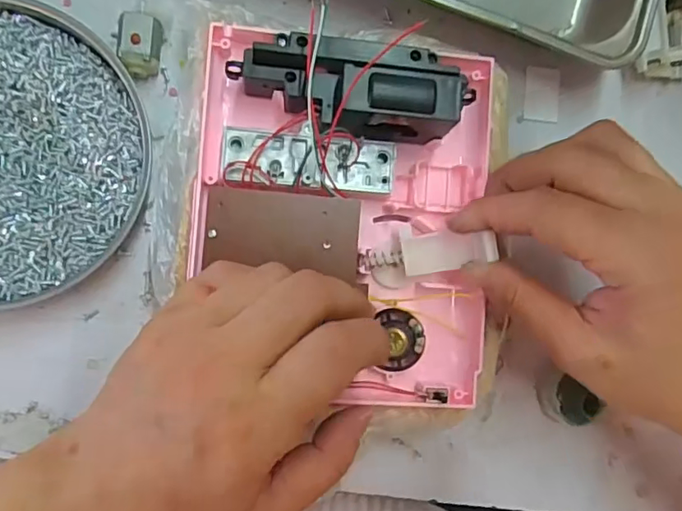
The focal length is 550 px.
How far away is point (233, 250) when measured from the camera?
24.0 centimetres

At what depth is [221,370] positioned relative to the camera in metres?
0.183

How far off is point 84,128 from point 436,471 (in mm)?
243

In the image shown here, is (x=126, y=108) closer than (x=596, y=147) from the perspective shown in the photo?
No

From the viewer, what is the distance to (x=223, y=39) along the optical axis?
24.2cm

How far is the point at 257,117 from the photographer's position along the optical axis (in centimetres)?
25.3

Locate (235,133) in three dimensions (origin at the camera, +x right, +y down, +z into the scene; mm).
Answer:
(-46, -54, 240)

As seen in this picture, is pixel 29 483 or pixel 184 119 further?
pixel 184 119

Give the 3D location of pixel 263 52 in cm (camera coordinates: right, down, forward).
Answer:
(-3.3, -8.6, 23.1)

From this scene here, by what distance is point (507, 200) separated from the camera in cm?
21.2

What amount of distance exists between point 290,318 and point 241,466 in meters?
0.051

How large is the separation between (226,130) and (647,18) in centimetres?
21.6

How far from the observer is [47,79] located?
249 millimetres

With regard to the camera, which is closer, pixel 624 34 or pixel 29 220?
pixel 29 220

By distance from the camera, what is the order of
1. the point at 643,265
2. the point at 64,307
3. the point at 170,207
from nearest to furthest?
the point at 643,265
the point at 170,207
the point at 64,307

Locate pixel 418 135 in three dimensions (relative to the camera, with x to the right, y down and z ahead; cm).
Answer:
(3.5, -5.4, 24.6)

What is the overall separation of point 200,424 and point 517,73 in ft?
0.796

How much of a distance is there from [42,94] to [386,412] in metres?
0.215

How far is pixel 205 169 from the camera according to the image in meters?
0.241

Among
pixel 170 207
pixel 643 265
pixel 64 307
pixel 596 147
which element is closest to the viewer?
pixel 643 265

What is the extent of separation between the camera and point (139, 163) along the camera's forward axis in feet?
0.826

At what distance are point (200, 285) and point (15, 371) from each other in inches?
4.58

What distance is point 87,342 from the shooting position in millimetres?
264
